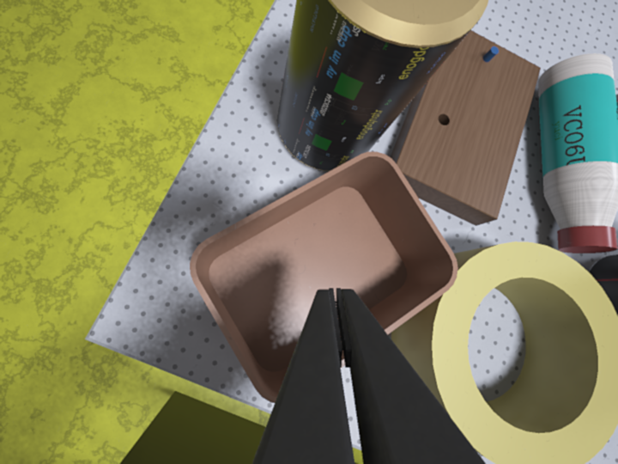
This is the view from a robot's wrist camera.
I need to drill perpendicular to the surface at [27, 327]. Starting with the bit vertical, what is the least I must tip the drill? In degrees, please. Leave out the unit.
0
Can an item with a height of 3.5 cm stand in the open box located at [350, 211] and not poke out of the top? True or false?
True.
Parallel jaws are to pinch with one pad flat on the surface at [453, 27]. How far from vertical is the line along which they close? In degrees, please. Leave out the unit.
45
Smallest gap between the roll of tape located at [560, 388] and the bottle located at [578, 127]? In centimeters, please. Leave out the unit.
2.5
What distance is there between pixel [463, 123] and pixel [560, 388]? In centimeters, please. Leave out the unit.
16.8
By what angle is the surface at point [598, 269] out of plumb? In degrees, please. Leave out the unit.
0
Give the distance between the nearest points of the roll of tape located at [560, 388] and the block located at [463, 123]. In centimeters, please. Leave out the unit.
1.9
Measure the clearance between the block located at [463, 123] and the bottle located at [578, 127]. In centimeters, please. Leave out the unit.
0.5
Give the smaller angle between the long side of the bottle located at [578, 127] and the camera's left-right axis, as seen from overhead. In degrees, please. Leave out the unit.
85
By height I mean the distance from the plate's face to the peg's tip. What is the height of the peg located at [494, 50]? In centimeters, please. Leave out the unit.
0.9
